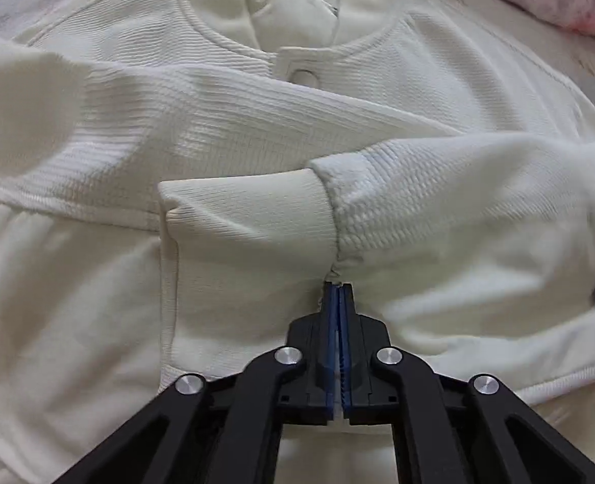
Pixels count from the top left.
1. What's the range from the camera to the spot at (193, 43) in meters?
0.144 m
2. Tell me the distance from the camera to the spot at (521, 241). Give it in meters.
0.126 m
3. Depth estimate for the spot at (225, 105), please. Give it in meters.
0.119 m
4. Find the distance between the spot at (521, 241) and the spot at (234, 15). Give it in meters.
0.203 m
